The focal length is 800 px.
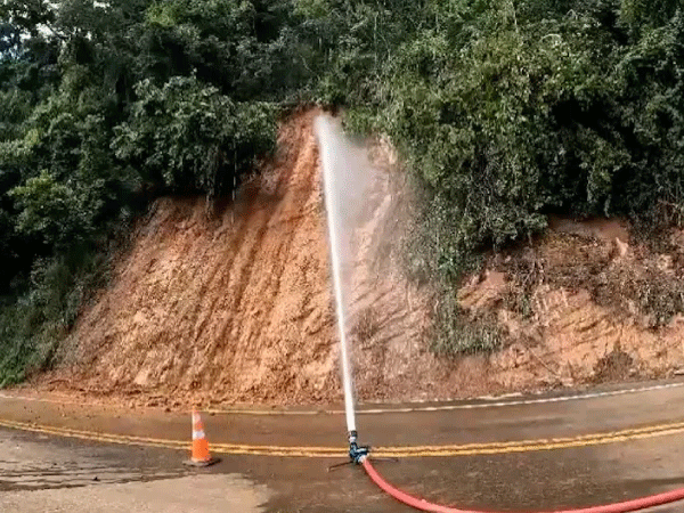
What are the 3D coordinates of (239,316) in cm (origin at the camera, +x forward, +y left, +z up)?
(1623, 207, -121)

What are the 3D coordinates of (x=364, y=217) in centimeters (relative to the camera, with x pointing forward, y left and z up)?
(1681, -47, 83)

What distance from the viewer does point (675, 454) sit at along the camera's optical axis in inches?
310

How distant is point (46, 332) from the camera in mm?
18746

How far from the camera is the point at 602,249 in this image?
47.5ft

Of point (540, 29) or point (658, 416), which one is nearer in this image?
point (658, 416)

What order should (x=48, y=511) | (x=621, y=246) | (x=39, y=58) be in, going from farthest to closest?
(x=39, y=58) → (x=621, y=246) → (x=48, y=511)

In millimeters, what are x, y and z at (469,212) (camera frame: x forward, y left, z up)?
(15015, -2384, 823)

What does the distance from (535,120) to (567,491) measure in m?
8.96

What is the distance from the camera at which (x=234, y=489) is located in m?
8.16

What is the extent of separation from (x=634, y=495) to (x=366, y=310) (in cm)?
863

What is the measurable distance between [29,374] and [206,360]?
5.25 m

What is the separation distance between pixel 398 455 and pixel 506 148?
24.3 feet

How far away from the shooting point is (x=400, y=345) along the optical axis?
565 inches

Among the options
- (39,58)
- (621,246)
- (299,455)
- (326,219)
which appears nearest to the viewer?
(299,455)

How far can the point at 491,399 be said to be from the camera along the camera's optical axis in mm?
12561

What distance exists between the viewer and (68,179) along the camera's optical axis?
1931 centimetres

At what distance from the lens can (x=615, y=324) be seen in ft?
44.1

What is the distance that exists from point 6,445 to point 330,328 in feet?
19.8

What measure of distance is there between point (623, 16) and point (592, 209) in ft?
12.4

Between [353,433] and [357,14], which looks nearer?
[353,433]

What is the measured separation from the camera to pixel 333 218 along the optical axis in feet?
57.2

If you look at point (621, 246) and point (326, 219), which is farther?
point (326, 219)
